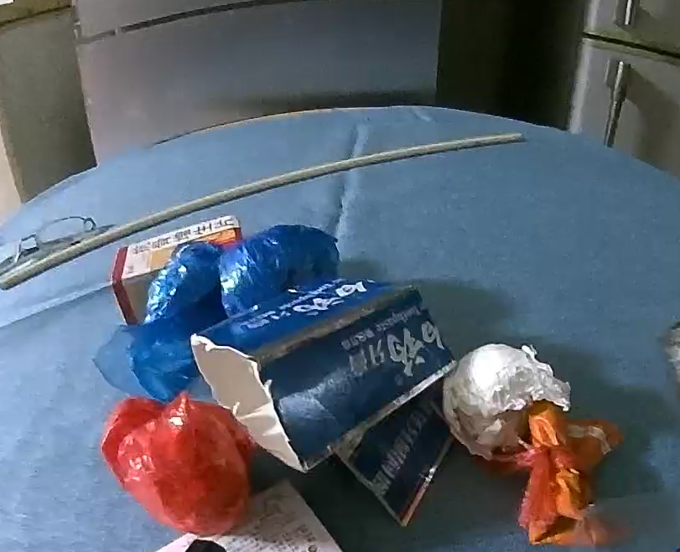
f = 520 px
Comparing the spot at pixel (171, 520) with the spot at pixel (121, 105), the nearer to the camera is the spot at pixel (171, 520).
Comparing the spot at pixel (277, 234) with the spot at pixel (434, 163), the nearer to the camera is the spot at pixel (277, 234).
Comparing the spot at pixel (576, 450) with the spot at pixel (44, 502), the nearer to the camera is the spot at pixel (576, 450).
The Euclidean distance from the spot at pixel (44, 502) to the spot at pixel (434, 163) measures 0.436 metres.
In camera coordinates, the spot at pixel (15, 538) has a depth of 0.190 metres.
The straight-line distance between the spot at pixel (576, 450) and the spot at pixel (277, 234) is 0.174 metres.
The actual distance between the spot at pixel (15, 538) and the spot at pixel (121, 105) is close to 0.725 metres.
